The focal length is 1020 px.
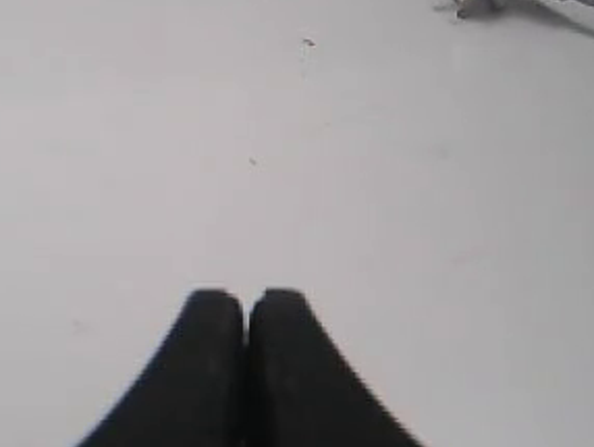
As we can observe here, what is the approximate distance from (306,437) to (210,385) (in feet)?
0.040

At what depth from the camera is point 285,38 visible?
1.661 feet

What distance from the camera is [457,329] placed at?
0.357 m

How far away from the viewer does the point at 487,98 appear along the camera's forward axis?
460 mm

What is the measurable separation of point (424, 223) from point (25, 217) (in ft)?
0.519

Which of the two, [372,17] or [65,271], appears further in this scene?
[372,17]

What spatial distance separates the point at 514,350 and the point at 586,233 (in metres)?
0.067

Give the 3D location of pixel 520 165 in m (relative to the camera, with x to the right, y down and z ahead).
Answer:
(0.091, -0.024, 0.424)

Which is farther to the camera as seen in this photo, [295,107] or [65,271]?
[295,107]

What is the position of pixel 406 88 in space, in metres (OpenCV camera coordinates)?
(0.050, -0.062, 0.468)

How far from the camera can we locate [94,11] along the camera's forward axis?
53.8 cm

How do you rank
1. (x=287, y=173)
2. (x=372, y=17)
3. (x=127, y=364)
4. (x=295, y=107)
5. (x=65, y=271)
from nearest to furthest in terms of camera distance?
(x=127, y=364), (x=65, y=271), (x=287, y=173), (x=295, y=107), (x=372, y=17)

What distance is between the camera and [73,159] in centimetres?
43.7

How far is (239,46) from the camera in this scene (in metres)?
0.503

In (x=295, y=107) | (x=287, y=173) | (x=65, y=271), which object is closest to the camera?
(x=65, y=271)

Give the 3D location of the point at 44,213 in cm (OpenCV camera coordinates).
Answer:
(-10.2, -0.4, 41.0)

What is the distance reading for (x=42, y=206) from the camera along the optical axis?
41.3 centimetres

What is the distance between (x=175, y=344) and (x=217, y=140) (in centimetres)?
34.5

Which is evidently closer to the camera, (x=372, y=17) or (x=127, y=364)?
(x=127, y=364)

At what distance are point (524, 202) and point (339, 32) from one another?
0.494 feet

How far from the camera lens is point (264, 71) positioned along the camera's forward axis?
0.484 meters

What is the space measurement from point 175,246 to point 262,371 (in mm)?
297

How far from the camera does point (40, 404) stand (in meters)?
0.336
